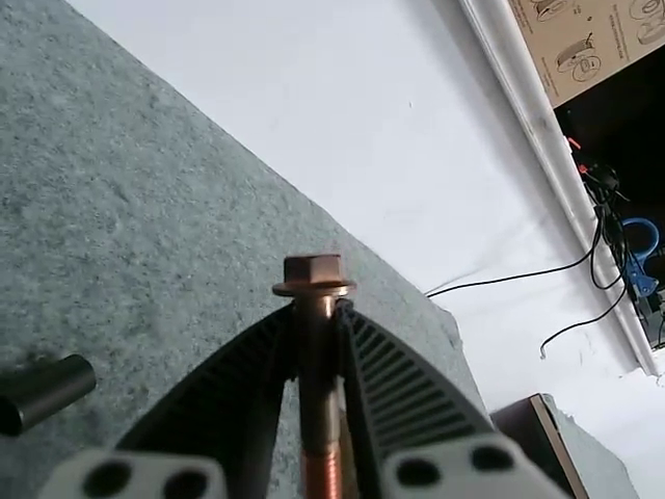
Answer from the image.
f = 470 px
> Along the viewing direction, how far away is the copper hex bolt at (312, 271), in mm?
117 mm, roughly.
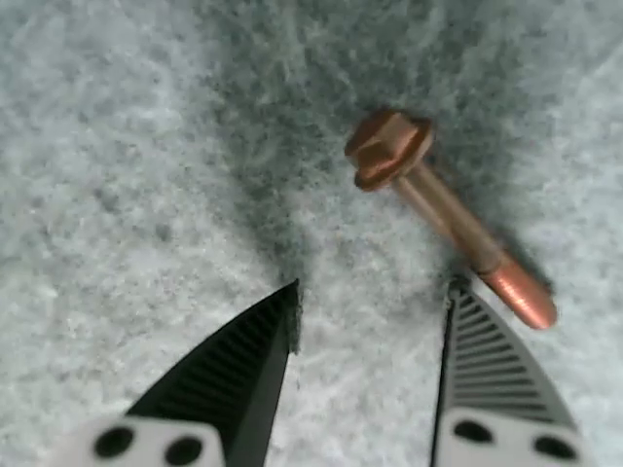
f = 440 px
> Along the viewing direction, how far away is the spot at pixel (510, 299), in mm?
119 mm, roughly.
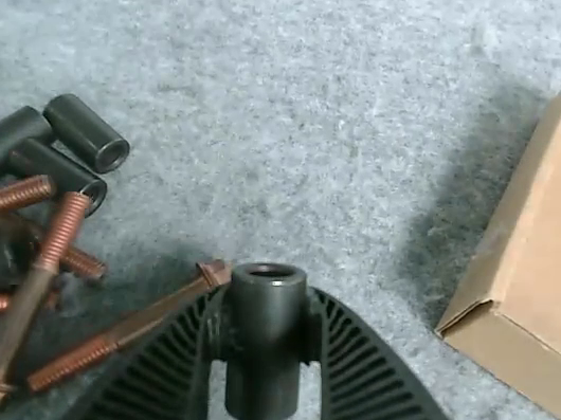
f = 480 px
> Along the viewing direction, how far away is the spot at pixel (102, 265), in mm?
168 mm, roughly.
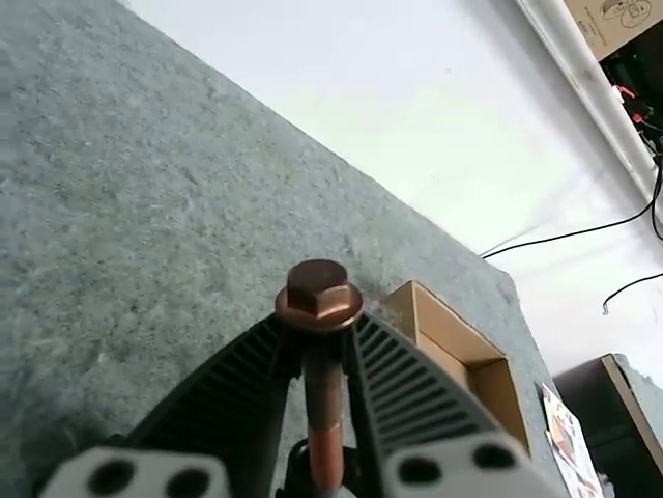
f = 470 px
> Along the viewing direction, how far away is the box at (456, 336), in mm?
456 mm, roughly.
